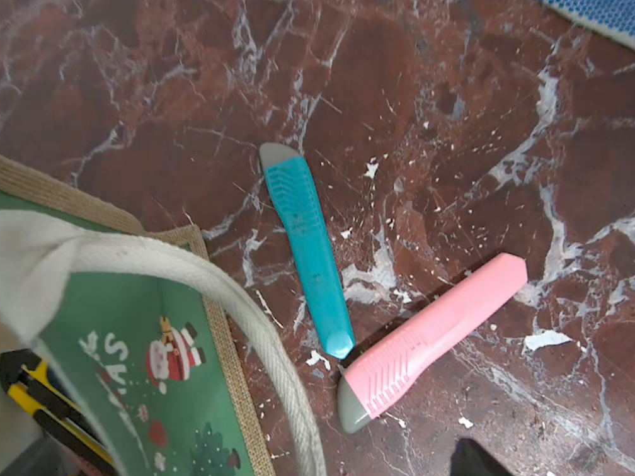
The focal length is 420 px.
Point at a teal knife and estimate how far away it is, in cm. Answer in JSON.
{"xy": [285, 169], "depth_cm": 32.2}
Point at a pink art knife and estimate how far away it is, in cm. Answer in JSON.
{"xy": [390, 366], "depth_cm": 28.4}
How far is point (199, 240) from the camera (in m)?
0.339
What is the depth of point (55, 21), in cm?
40.8
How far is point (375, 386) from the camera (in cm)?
28.4
